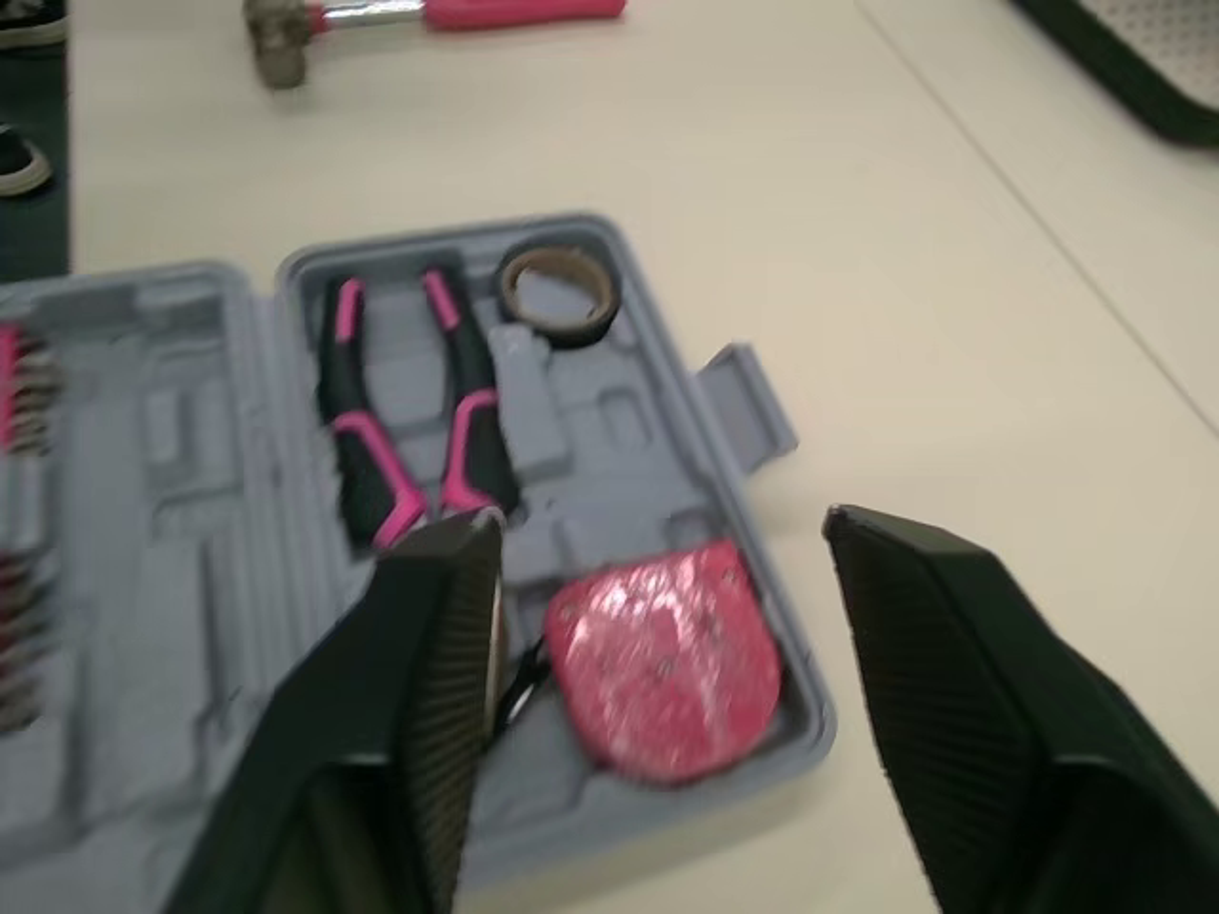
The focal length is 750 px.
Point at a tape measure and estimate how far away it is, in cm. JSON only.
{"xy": [663, 655], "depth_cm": 19.9}
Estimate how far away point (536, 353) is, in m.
0.26
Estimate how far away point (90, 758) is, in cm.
18.1
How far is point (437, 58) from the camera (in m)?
0.36
